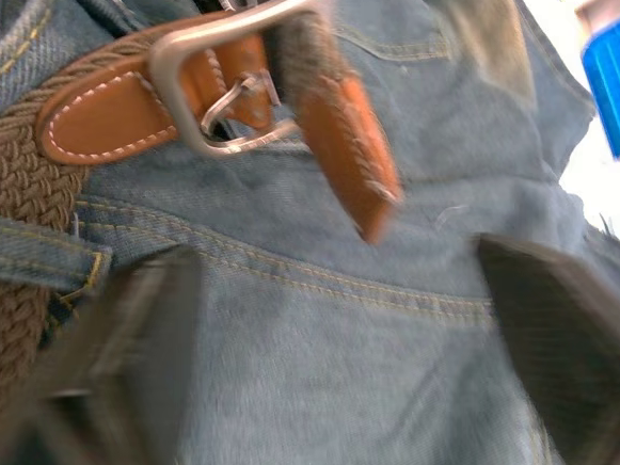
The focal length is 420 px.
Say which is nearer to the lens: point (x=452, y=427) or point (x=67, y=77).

Point (x=67, y=77)

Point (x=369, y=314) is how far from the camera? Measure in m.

0.176 m

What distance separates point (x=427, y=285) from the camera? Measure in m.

0.194 m

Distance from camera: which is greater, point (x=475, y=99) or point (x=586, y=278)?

Point (x=475, y=99)

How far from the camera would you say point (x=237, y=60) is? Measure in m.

0.094 m

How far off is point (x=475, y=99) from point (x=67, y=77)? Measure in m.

0.230 m

